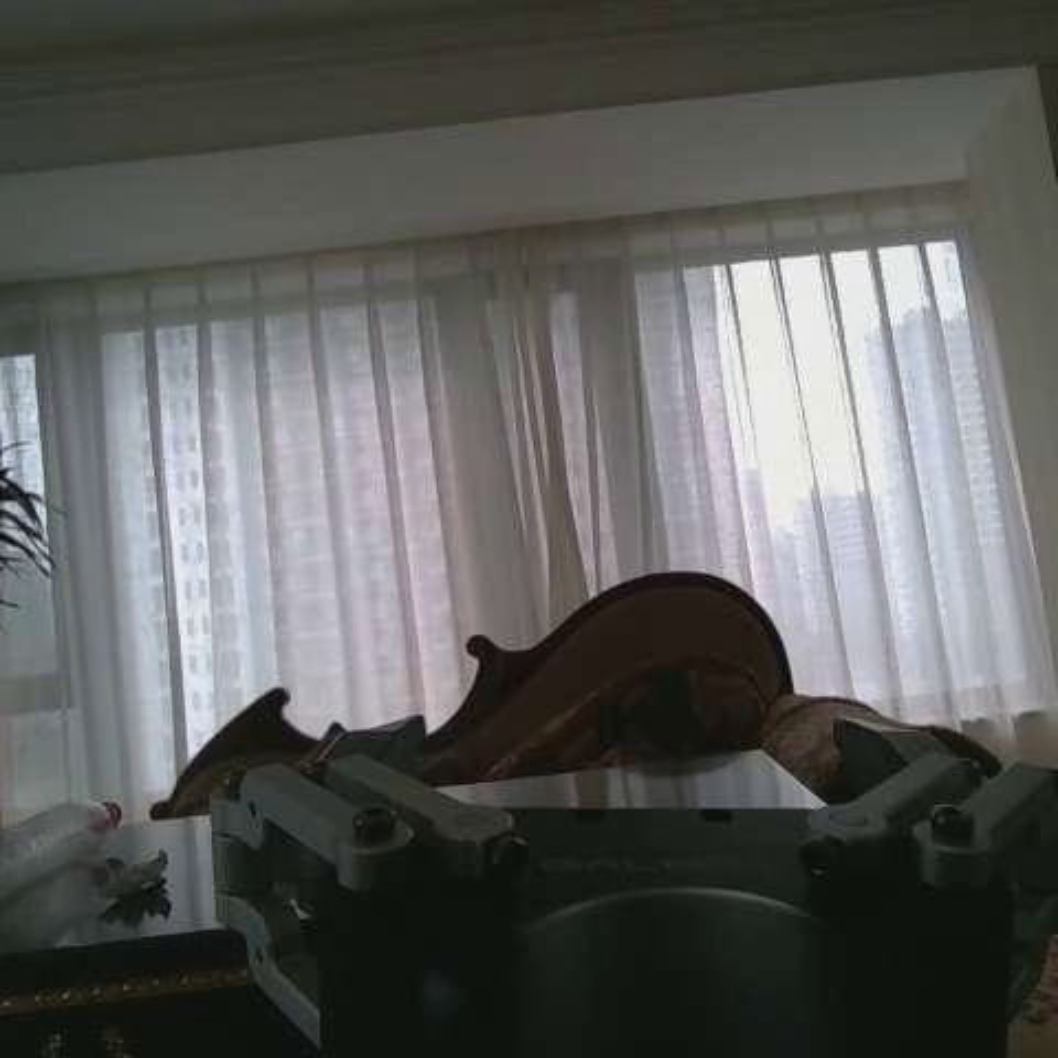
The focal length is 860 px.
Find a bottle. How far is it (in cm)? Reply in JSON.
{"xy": [29, 849], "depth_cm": 77.7}
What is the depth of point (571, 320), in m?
2.991
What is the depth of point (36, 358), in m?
2.923
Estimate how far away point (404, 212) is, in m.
2.578
